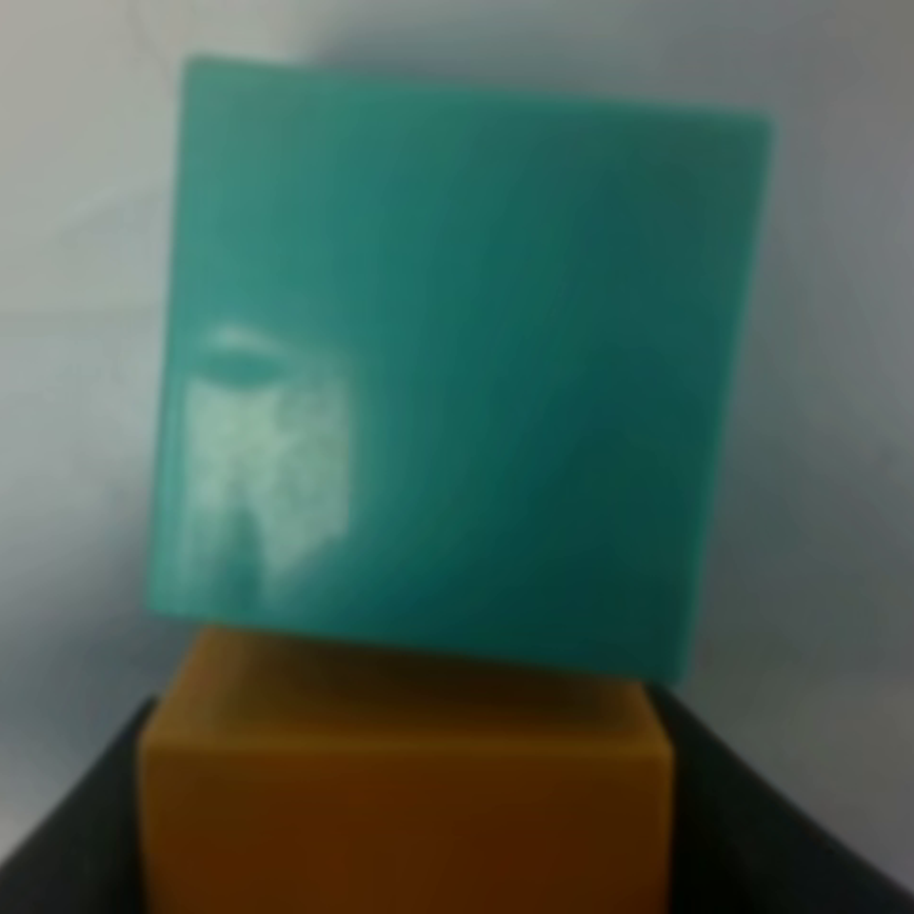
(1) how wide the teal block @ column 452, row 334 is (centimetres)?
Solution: 4.0 cm.
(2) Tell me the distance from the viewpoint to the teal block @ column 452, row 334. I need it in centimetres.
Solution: 8.4 cm.
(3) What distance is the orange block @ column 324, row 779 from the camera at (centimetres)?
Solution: 9.2 cm.
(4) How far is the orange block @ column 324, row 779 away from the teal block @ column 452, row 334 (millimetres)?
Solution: 36 mm.
